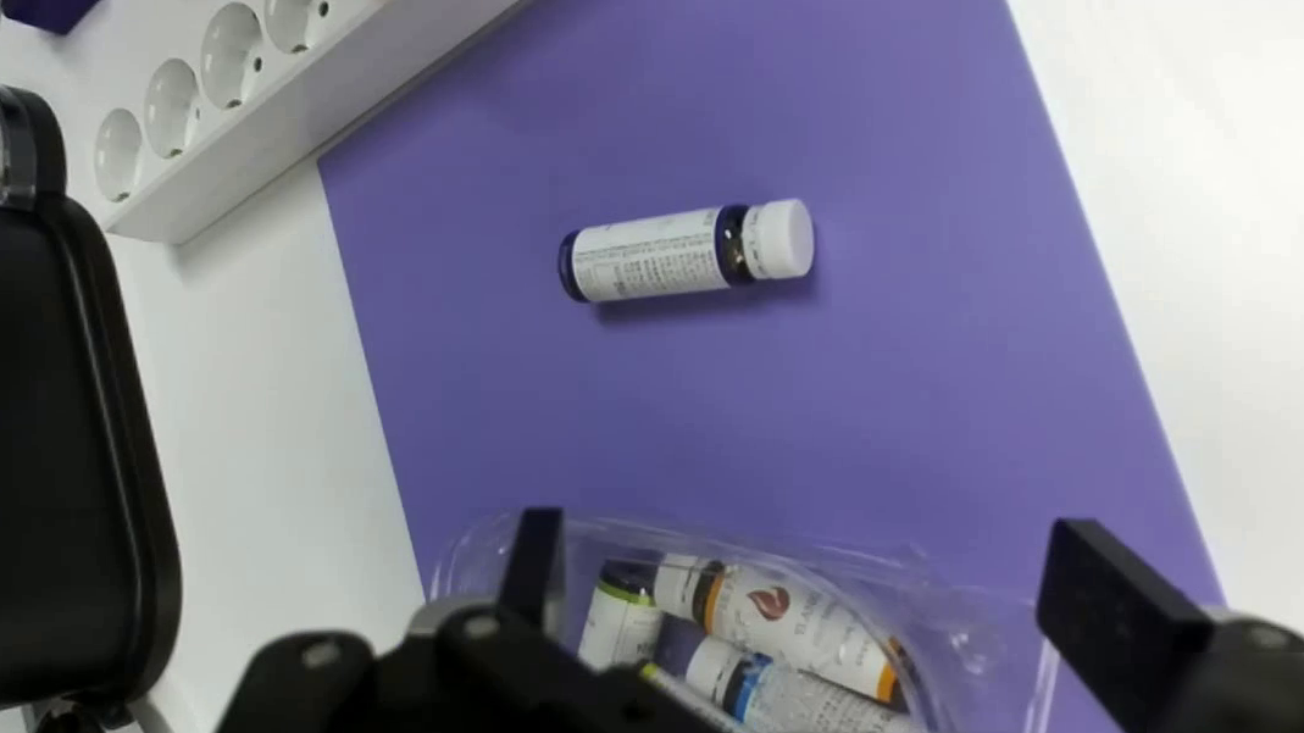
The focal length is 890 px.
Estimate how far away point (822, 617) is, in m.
0.246
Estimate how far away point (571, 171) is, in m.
0.311
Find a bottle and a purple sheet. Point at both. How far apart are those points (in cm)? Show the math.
Bottle: pixel (731, 245), depth ≈ 25.6 cm
Purple sheet: pixel (894, 400), depth ≈ 25.7 cm
Difference across the image ≈ 6.5 cm
Depth difference = 25.7 - 25.6 = 0.1 cm
Total distance = sqrt(difference across the image^2 + depth difference^2) = sqrt(6.5^2 + 0.1^2) = 6.5 cm
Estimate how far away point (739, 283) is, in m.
0.264
